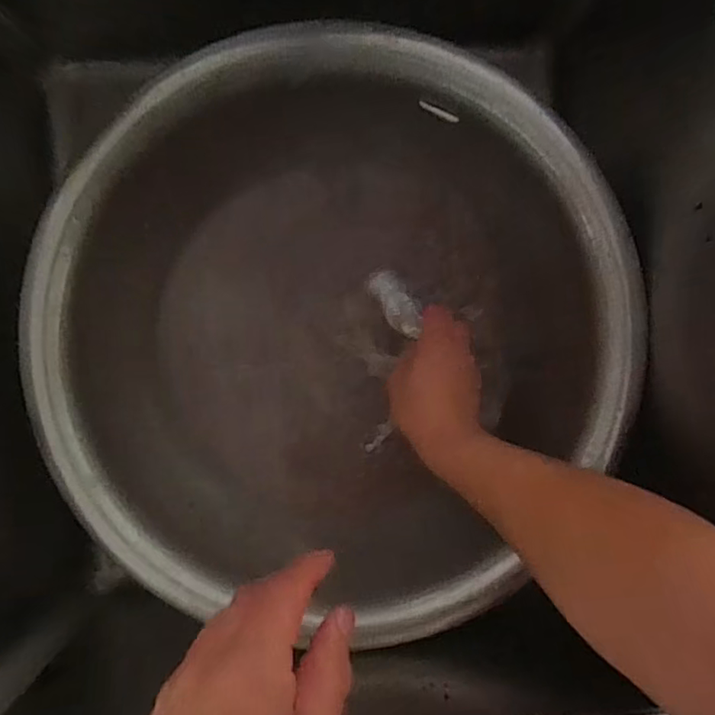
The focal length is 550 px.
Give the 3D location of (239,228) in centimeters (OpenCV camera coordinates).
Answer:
(-10.4, -11.3, 49.0)

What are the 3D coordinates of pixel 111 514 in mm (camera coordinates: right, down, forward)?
(-190, 122, 429)

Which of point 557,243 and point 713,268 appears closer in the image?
point 713,268

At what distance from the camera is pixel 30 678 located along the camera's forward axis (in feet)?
1.39

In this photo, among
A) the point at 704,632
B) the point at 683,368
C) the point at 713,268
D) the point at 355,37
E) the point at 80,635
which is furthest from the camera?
the point at 80,635

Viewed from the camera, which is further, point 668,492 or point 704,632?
point 668,492

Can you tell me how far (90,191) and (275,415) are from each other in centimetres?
24.8

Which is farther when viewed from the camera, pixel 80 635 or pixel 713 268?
pixel 80 635

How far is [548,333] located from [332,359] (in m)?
0.20

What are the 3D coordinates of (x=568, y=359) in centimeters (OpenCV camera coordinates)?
(17.4, 0.2, 45.7)

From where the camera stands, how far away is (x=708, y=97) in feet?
1.09

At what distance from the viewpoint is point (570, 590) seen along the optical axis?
326mm

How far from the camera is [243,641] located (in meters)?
0.25

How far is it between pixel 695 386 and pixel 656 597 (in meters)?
0.16

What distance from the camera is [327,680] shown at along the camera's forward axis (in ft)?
0.89

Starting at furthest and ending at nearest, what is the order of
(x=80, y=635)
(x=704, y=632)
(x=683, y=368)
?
(x=80, y=635), (x=683, y=368), (x=704, y=632)

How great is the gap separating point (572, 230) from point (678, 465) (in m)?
0.19

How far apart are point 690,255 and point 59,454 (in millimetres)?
469

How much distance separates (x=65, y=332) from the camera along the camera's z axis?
16.58 inches

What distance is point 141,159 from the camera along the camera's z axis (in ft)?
1.39

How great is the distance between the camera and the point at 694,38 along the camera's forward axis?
34.4cm

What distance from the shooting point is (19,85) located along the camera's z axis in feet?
1.63

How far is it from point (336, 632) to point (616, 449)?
0.863ft
